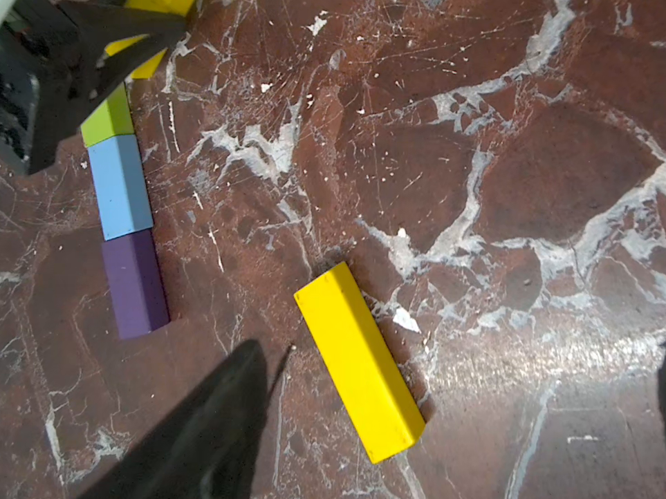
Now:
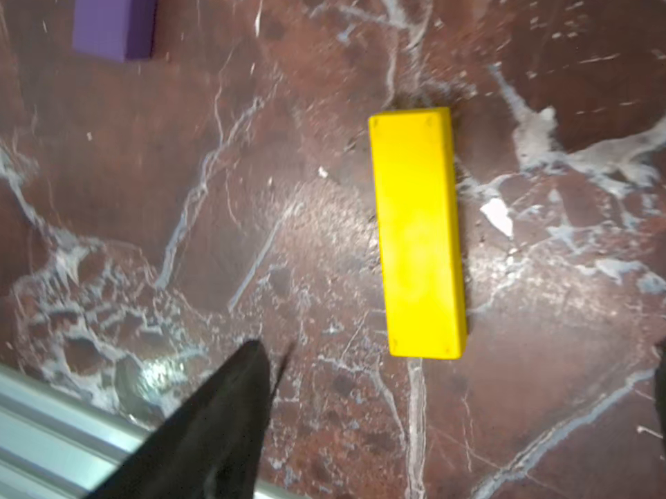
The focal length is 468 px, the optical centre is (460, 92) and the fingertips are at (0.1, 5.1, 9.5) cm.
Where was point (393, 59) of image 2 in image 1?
[302, 245]
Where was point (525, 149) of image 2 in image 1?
[400, 264]
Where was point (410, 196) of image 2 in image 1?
[337, 336]
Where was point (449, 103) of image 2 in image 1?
[344, 257]
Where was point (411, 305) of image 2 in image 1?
[368, 415]
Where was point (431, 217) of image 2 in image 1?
[354, 344]
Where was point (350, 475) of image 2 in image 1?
out of view
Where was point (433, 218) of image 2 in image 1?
[356, 344]
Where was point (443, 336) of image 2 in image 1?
[397, 429]
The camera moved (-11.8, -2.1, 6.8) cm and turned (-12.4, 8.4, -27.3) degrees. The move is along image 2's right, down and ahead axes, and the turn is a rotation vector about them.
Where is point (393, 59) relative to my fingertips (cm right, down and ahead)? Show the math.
In image 1: (302, 245)
Lens distortion: small
Without the rotation = (302, 245) rotated by (12.4, -8.4, 27.3) degrees = (197, 41)
Parallax in x = 197 - 393 = -196 px
Pixels from centre = 197 - 460 = -263 px
Depth = (focal length * move right - pixels from centre * move ahead) / parallax = (468 * (-11.8) - (-263) * 6.8) / (-196) = (-5522.4 - (-1788.4)) / (-196) = -3734 / (-196) = 19.1 cm
Right of the camera = (x - centre x) * depth / focal length = (393 - 460) * 19.1 / 468 = -2.7 cm
Down from the camera = (y - centre y) * depth / focal length = (59 - 92) * 19.1 / 468 = -1.3 cm
From the fingertips = (right, down, depth) - fingertips = (-2.7, -1.3, 19.1) - (0.1, 5.1, 9.5) = (-2.8, -6.4, 9.6) cm
Between the fingers? no
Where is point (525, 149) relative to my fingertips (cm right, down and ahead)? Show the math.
In image 1: (400, 264)
Lens distortion: small
Without the rotation = (400, 264) rotated by (12.4, -8.4, 27.3) degrees = (286, 102)
Parallax in x = 286 - 525 = -239 px
Pixels from centre = 286 - 460 = -174 px
Depth = (focal length * move right - pixels from centre * move ahead) / parallax = (468 * (-11.8) - (-174) * 6.8) / (-239) = (-5522.4 - (-1183.2)) / (-239) = -4339.2 / (-239) = 18.2 cm
Right of the camera = (x - centre x) * depth / focal length = (525 - 460) * 18.2 / 468 = 2.5 cm
Down from the camera = (y - centre y) * depth / focal length = (149 - 92) * 18.2 / 468 = 2.2 cm
From the fingertips = (right, down, depth) - fingertips = (2.5, 2.2, 18.2) - (0.1, 5.1, 9.5) = (2.4, -2.9, 8.7) cm
Between the fingers? no
